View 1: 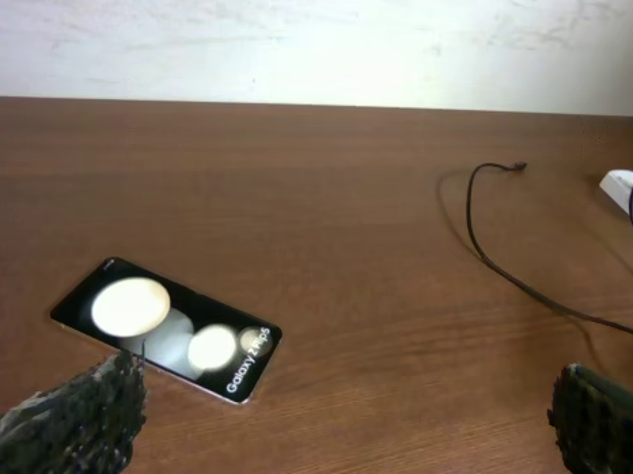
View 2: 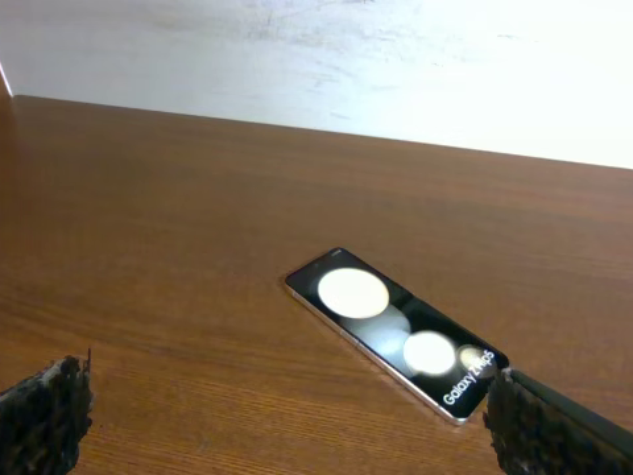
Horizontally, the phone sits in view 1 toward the left.
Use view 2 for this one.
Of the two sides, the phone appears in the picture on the right.
